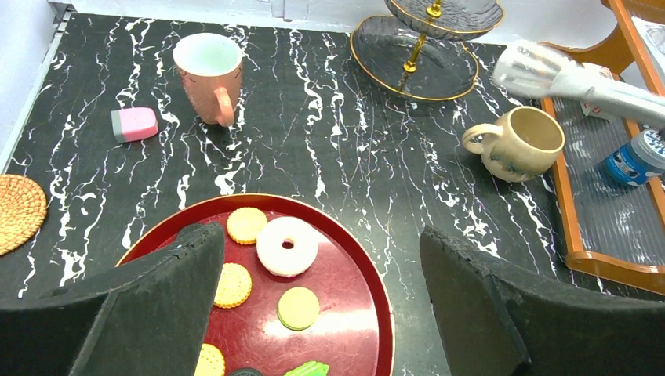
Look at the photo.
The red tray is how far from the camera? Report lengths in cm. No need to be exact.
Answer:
I'd say 36 cm.
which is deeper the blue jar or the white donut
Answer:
The more distant is the blue jar.
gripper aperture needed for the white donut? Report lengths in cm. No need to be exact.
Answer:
7 cm or so.
